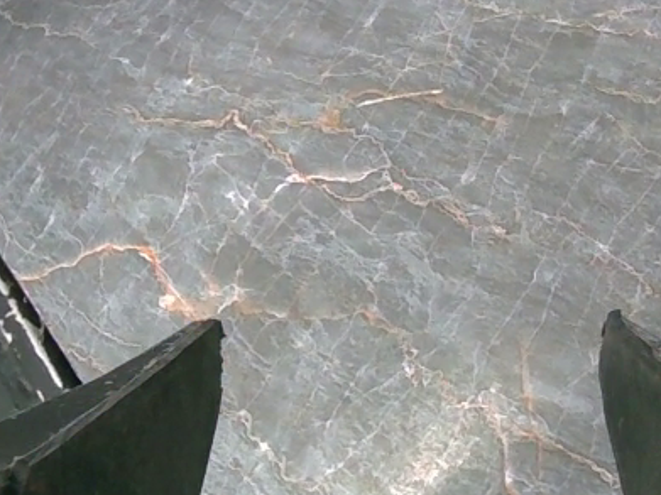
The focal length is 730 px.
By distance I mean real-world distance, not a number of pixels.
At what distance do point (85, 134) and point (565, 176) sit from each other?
216mm

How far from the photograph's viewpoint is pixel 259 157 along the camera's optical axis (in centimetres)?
29.5

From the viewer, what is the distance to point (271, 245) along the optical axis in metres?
0.274

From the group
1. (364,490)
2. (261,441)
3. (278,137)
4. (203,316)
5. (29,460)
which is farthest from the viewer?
(278,137)

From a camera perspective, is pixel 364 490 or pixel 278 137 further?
pixel 278 137

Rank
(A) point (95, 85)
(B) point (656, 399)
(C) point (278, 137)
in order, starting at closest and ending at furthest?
1. (B) point (656, 399)
2. (C) point (278, 137)
3. (A) point (95, 85)

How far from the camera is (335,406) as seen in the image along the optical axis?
0.235 metres

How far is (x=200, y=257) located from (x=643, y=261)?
0.526ft

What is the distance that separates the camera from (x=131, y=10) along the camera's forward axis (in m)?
0.371

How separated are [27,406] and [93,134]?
12.3 cm

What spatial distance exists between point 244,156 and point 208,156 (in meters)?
0.017

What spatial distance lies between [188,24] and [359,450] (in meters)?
0.220

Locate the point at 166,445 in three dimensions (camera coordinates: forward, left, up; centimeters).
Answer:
(11.7, 2.5, -3.1)

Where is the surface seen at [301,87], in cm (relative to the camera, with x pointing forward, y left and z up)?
(30.4, 1.1, 6.6)

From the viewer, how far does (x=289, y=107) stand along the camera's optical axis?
0.988ft

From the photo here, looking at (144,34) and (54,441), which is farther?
(144,34)

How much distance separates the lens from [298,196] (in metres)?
0.279

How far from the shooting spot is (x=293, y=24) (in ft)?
1.058

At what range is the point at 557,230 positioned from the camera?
0.231 meters

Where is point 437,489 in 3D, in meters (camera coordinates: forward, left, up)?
(0.211, -0.032, -0.071)

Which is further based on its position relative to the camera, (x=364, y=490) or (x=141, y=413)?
(x=364, y=490)

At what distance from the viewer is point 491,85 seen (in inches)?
10.49

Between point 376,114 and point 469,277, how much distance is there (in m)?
0.081
